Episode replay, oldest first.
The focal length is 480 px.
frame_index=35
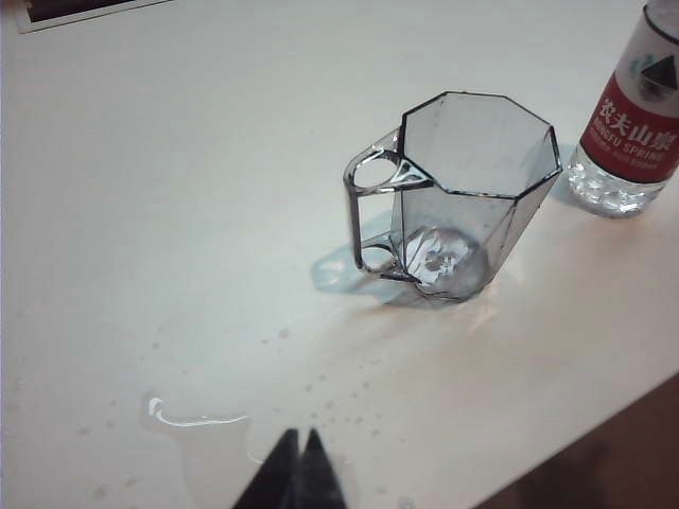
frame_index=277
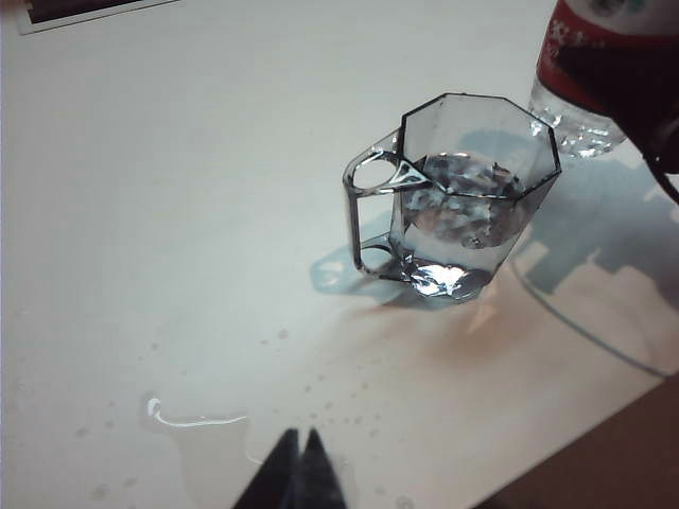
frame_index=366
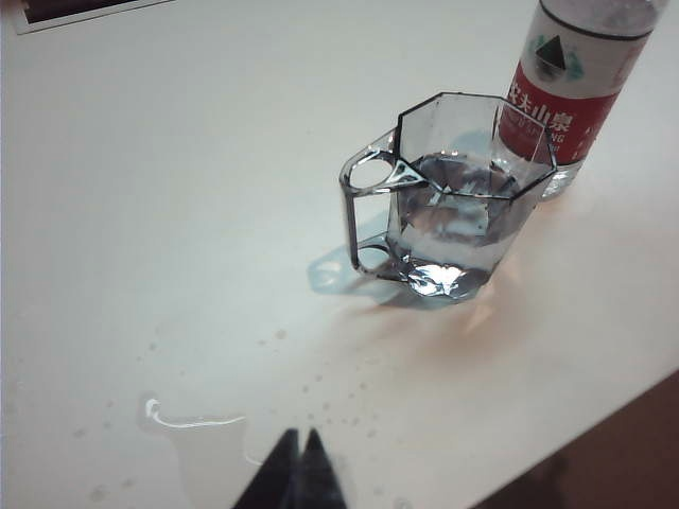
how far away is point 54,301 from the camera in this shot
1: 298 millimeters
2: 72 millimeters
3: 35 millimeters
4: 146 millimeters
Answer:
1
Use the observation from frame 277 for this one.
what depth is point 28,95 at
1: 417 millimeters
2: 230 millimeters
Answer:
1
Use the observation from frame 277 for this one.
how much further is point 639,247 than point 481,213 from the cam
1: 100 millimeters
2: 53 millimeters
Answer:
1
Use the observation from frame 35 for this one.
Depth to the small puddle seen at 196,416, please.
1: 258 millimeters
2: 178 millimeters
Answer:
1
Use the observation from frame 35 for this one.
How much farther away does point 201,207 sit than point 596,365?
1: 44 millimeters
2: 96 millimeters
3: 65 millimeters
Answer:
3
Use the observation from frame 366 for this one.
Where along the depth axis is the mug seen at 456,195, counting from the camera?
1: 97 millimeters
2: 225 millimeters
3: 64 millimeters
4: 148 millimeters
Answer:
2
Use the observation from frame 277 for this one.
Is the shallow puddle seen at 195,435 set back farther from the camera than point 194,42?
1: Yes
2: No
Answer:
2
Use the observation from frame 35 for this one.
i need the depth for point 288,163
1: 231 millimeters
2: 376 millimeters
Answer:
2
